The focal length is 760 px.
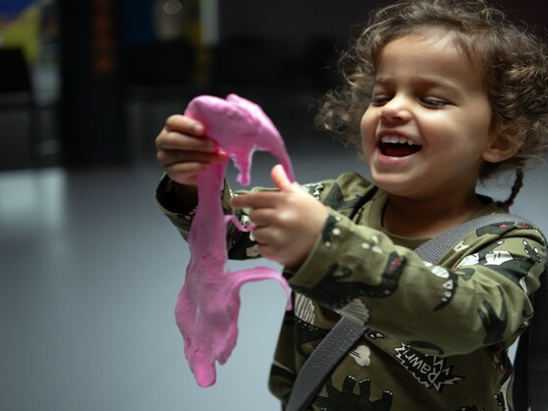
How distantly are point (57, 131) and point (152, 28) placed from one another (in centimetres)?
255

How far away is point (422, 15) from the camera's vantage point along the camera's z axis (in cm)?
101

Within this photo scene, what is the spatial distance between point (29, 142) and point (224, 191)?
5398 millimetres

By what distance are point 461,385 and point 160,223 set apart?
100 inches

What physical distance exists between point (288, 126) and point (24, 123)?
242cm

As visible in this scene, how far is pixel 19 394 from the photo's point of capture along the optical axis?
164 centimetres

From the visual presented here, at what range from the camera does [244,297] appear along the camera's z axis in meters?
2.32

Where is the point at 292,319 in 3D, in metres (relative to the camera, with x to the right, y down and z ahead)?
(0.03, 0.17, 1.11)

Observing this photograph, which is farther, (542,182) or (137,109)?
(137,109)

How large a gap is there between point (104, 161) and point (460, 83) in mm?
4491

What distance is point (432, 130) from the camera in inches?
35.4

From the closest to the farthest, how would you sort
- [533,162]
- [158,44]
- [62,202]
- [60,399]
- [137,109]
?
[533,162] < [60,399] < [62,202] < [158,44] < [137,109]

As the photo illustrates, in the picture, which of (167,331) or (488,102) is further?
(167,331)

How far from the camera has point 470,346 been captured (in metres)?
0.74

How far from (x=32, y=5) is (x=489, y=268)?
19.3 ft

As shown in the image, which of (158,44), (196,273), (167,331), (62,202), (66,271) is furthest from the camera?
(158,44)

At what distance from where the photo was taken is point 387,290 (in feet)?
2.24

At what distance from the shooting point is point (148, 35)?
7856 mm

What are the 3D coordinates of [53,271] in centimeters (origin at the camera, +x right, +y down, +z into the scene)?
(-73, 22, 257)

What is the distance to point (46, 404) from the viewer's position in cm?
160

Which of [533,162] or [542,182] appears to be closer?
[533,162]

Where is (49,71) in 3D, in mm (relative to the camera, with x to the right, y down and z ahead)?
(-1830, -1095, 6293)

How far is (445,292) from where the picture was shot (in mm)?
705
